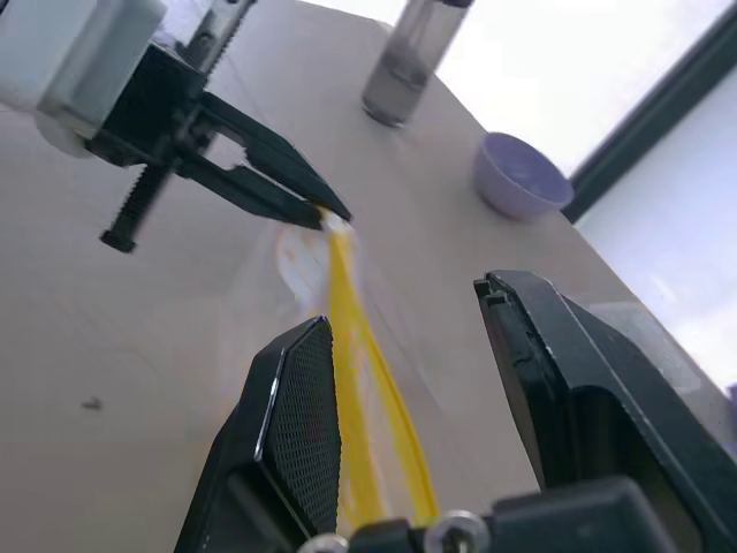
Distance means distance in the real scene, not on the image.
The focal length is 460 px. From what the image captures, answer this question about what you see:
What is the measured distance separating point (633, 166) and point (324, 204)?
30.71 inches

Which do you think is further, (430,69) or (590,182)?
(590,182)

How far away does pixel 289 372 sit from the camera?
7.8 centimetres

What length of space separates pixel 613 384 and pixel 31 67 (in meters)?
0.136

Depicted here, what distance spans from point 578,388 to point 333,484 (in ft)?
0.151

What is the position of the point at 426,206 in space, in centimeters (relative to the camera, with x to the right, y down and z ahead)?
(7.3, -7.9, 51.2)

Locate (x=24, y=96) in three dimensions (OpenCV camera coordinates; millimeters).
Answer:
(-80, -43, 107)

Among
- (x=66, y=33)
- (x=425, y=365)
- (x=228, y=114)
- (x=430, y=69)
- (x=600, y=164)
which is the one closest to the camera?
(x=66, y=33)

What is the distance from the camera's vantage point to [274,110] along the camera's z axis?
481 mm

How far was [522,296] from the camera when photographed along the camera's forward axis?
0.246ft

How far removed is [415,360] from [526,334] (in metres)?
0.294

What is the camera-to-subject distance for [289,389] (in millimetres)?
76

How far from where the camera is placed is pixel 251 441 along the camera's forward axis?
6.4cm

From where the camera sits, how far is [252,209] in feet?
0.644

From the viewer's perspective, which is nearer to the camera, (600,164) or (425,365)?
(425,365)

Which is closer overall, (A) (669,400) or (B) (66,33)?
(A) (669,400)

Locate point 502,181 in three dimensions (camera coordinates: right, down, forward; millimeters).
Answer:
(168, -114, 541)

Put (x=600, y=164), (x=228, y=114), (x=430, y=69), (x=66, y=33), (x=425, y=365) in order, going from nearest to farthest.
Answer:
(x=66, y=33), (x=228, y=114), (x=425, y=365), (x=430, y=69), (x=600, y=164)

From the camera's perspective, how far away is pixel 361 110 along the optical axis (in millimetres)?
597

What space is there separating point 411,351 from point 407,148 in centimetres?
30.7

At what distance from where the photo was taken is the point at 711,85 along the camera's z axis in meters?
0.698

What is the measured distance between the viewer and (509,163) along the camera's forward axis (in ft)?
2.054

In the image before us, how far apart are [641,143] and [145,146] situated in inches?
33.08
